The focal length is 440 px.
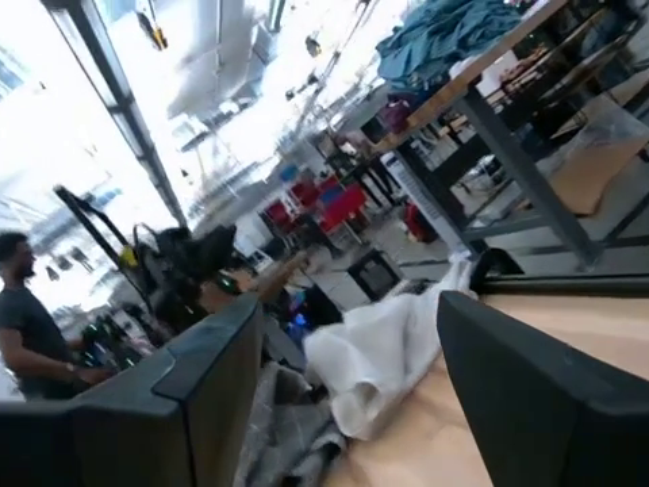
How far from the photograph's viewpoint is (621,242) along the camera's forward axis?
1.97m

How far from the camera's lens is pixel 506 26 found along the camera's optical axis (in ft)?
5.47

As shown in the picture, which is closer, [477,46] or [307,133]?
[477,46]

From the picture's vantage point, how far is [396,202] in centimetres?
591.9

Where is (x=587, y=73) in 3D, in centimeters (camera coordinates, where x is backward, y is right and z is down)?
(-229.0, 136.5, -88.2)

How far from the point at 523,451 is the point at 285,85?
234.57 inches

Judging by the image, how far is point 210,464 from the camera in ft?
0.22

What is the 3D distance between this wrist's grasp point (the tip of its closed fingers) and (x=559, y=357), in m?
0.05

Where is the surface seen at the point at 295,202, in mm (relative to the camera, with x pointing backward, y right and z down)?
(-5652, -381, -534)

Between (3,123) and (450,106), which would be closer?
(450,106)

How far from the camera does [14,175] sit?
3.89 m

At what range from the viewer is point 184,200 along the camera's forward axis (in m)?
5.44

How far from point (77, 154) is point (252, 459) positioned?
14.464ft

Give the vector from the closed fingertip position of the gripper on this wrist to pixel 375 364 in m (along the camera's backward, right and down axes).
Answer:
(-0.475, 0.060, 0.143)

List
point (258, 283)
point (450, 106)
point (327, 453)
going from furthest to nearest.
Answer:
1. point (258, 283)
2. point (450, 106)
3. point (327, 453)

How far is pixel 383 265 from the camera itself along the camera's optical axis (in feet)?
9.38

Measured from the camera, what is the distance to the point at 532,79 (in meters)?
2.40

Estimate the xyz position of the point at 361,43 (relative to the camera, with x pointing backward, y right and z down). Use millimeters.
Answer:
(-5700, 482, -2609)

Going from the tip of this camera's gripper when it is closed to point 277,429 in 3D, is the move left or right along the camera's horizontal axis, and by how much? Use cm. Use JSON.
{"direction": "left", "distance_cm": 7.2}

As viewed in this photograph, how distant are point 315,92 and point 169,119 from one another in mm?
1886

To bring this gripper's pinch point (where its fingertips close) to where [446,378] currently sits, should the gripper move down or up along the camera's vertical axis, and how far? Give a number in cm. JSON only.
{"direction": "down", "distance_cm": 14.7}

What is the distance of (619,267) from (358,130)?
14.220ft

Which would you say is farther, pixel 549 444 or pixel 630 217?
pixel 630 217

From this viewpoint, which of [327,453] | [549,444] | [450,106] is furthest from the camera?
[450,106]

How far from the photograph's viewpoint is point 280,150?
5633mm

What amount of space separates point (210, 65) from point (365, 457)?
5240 mm

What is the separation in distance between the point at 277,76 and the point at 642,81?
170.95 inches
